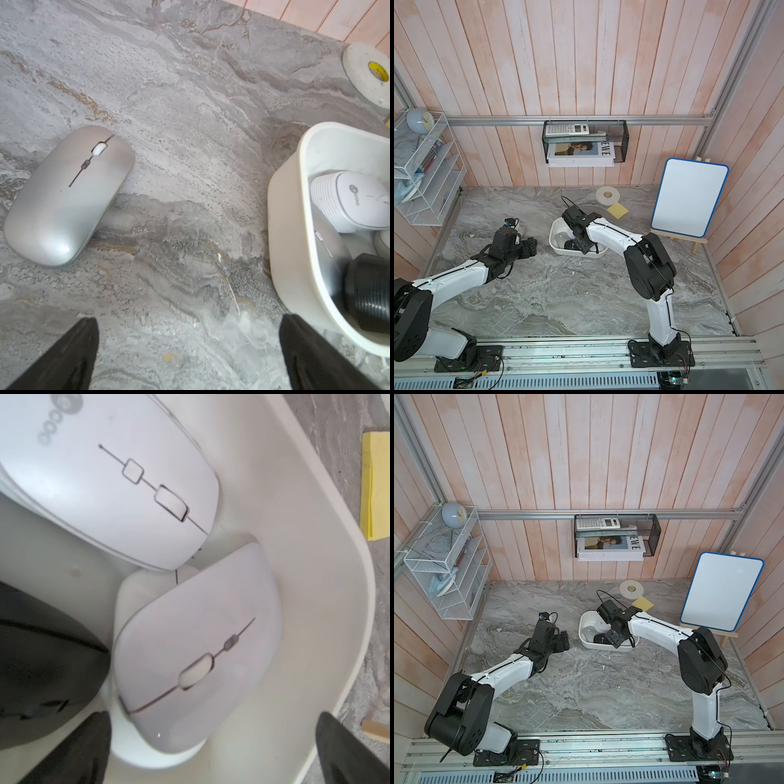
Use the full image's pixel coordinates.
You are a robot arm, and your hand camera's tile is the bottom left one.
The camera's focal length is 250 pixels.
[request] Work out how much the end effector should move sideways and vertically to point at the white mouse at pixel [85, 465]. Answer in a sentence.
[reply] The end effector points straight at the white mouse at pixel [85, 465] after shifting 4.6 centimeters to the left and 8.2 centimeters up.
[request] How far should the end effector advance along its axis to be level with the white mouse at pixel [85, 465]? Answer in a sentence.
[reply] Ignoring sideways offset, the white mouse at pixel [85, 465] is ahead of the fingertips along the approach axis by 3.4 centimeters.
